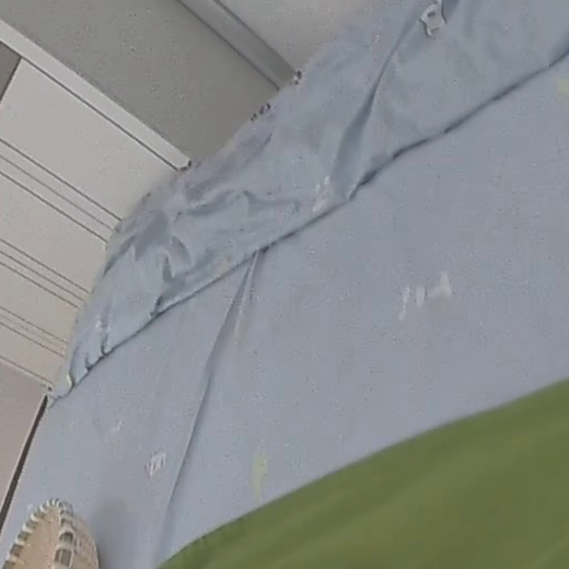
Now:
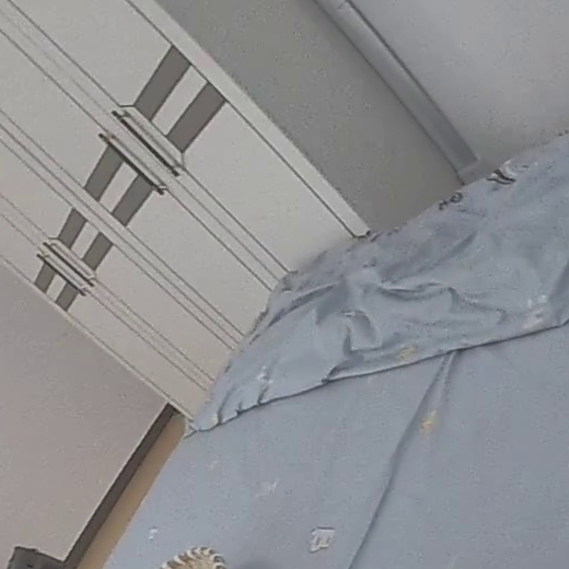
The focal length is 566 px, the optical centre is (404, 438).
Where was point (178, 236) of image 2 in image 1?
[6, 208]
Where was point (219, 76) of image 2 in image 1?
[10, 34]
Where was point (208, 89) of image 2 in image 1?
[1, 50]
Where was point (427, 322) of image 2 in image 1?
[232, 230]
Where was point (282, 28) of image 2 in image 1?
out of view
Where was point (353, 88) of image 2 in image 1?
[156, 21]
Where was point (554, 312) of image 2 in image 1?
[338, 189]
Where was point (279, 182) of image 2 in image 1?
[91, 129]
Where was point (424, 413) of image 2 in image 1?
[233, 317]
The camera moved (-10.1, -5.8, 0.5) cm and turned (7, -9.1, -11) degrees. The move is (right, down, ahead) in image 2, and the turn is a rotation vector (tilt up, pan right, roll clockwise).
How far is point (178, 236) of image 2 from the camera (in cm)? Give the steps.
In image 1: (6, 208)
Lens distortion: too large to triangulate
Depth ≈ 161.1 cm
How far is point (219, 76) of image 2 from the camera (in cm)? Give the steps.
In image 1: (10, 34)
Lens distortion: too large to triangulate
Depth ≈ 112.2 cm
